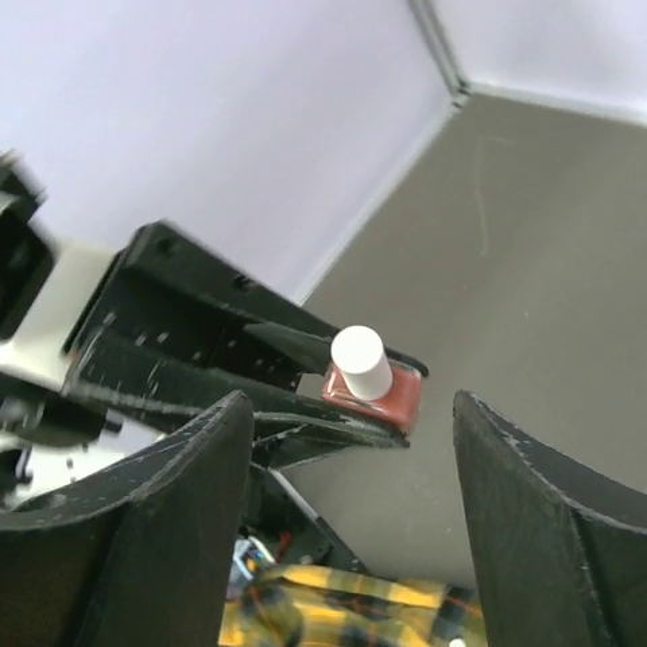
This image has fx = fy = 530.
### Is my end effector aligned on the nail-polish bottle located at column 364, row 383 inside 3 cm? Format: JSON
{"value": true}

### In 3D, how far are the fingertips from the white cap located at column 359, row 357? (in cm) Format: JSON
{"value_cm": 1.7}

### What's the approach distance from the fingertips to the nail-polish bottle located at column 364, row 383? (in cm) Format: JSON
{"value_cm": 1.5}

